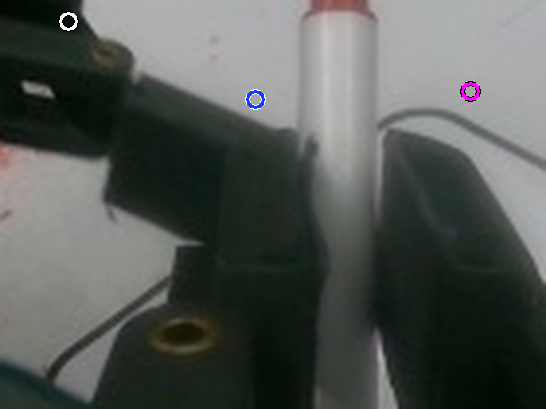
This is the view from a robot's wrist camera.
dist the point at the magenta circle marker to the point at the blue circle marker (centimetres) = 7.6
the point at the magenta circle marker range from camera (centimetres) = 29.3
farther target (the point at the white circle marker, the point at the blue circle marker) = point at the blue circle marker
